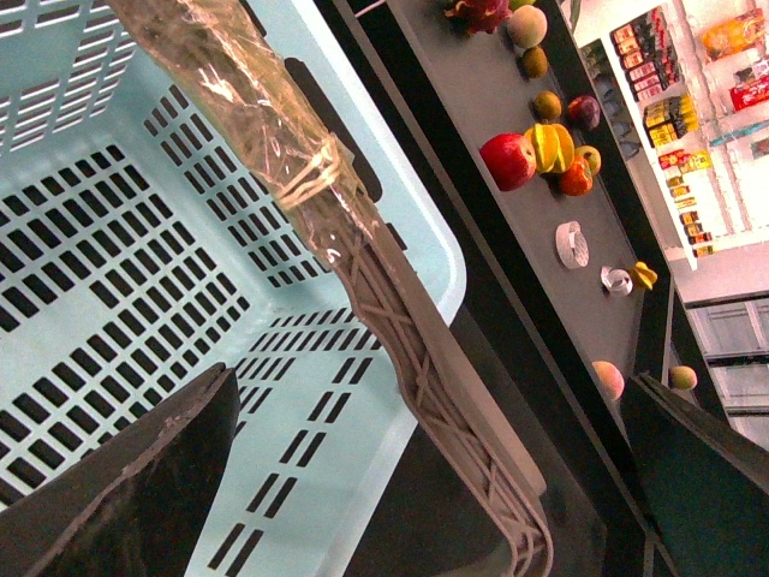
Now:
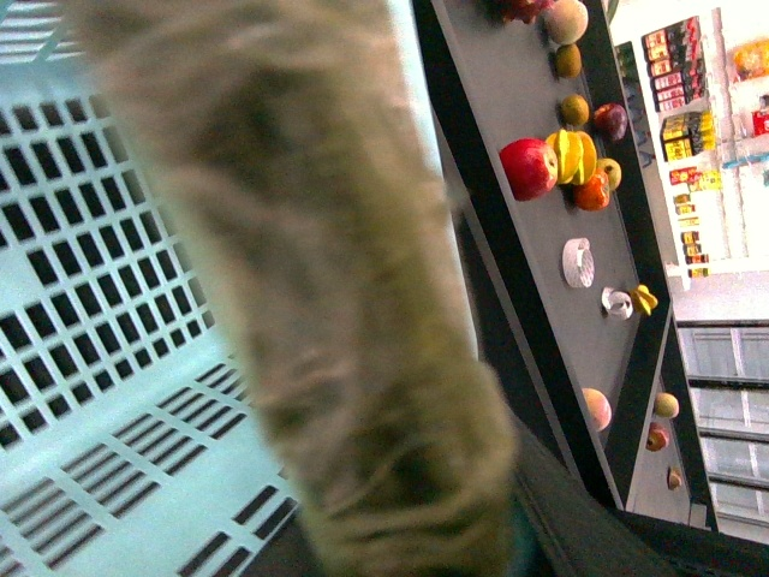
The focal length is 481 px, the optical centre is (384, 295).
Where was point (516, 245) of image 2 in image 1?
[505, 230]
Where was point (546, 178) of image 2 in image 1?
[525, 167]
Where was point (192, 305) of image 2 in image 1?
[227, 295]
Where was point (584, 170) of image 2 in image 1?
[563, 158]
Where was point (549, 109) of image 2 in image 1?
[523, 107]
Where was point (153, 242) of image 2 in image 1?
[188, 244]
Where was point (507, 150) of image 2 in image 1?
[486, 146]
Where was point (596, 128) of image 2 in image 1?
[571, 119]
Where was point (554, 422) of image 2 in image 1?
[566, 390]
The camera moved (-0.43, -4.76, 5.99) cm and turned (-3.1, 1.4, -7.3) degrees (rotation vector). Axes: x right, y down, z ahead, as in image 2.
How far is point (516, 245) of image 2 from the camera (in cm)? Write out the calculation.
Same point in image 1: (505, 230)
Lens distortion: small
With the camera's turn undone = (505, 230) rotated by (3.1, -1.4, 7.3) degrees = (502, 219)
Shift in y = 219 - 245 = -26 px
Pixels from centre = 219 - 295 = -76 px
Depth = (focal length * move down - pixels from centre * move ahead) / shift = (481 * (-4.76) - (-76) * 5.99) / (-26) = (-2289.56 - (-455.24)) / (-26) = -1834.32 / (-26) = 70.6 cm
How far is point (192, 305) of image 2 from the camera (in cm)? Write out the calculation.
Same point in image 1: (227, 295)
Lens distortion: small
With the camera's turn undone = (227, 295) rotated by (3.1, -1.4, 7.3) degrees = (216, 248)
Shift in y = 248 - 305 = -57 px
Pixels from centre = 248 - 295 = -47 px
Depth = (focal length * move down - pixels from centre * move ahead) / shift = (481 * (-4.76) - (-47) * 5.99) / (-57) = (-2289.56 - (-281.53)) / (-57) = -2008.03 / (-57) = 35.2 cm
